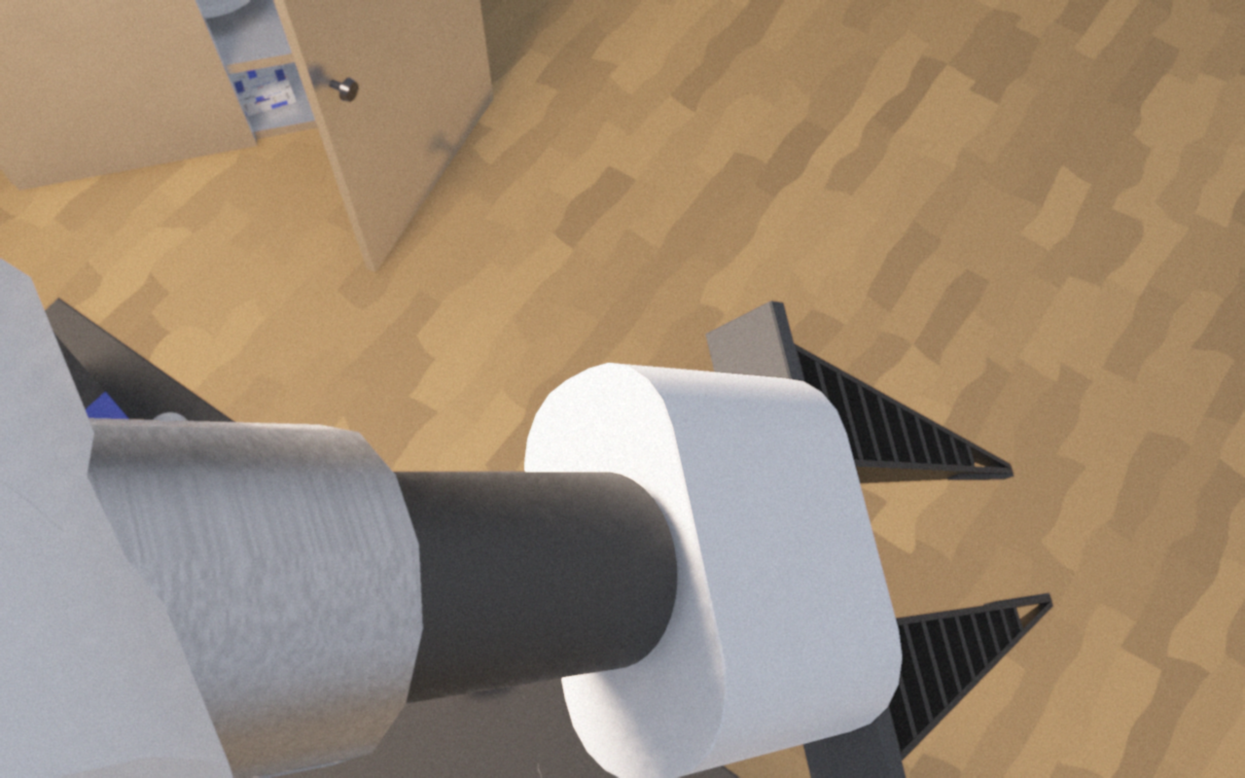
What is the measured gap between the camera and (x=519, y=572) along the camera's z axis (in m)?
0.206

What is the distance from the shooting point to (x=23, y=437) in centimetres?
14.7

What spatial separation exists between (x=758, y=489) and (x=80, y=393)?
53.7 cm

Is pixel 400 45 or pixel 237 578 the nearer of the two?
pixel 237 578

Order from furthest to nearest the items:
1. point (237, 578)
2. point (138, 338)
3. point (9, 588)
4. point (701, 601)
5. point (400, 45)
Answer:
point (138, 338)
point (400, 45)
point (701, 601)
point (237, 578)
point (9, 588)

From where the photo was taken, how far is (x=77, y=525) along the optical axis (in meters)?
0.145

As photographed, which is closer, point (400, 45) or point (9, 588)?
point (9, 588)

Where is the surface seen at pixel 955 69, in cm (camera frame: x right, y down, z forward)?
(51.2, -49.1, 183.1)

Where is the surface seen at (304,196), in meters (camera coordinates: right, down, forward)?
(-0.458, -0.277, 1.719)

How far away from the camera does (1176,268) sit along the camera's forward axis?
167.2cm

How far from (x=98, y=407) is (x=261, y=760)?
0.579 m

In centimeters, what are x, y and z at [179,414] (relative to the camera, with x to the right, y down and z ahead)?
(-27.8, 1.6, 74.8)

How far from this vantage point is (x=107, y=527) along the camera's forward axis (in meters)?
0.153

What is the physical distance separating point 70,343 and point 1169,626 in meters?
1.260

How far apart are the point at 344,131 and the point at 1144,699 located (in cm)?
116.1

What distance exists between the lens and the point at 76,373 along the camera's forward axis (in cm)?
66.0

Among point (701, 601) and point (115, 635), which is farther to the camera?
point (701, 601)

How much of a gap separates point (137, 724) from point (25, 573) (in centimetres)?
2.1

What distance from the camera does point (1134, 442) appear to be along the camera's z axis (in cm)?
155.2

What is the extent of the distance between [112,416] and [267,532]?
59.7cm

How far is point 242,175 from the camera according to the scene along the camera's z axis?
1735 millimetres

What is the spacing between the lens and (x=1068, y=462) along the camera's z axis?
1.539m

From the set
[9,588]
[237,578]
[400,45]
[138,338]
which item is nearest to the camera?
[9,588]
